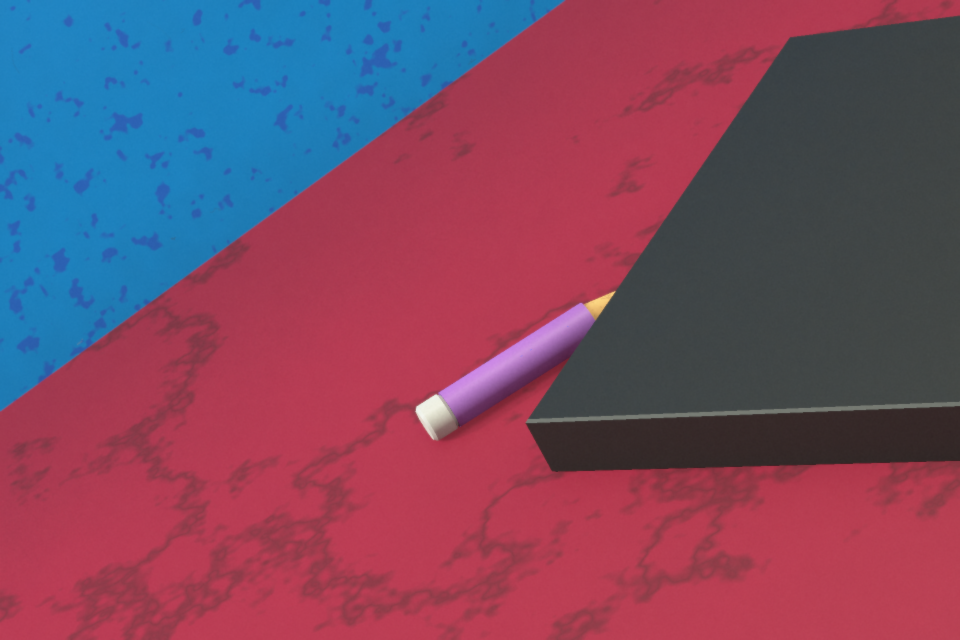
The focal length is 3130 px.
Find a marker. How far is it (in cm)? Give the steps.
Location: (509, 370)
Endpoints: (424, 425), (599, 314)
Size in pixels = sqrt((599 - 424)**2 + (425 - 314)**2) = 207 px
True size ~ 6.3 cm
Depth = focal length * true size / size in pixels = 3130 * 6.3 / 207 = 95.3 cm
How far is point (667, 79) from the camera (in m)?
1.083
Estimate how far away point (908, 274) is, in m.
0.874
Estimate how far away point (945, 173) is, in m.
0.909
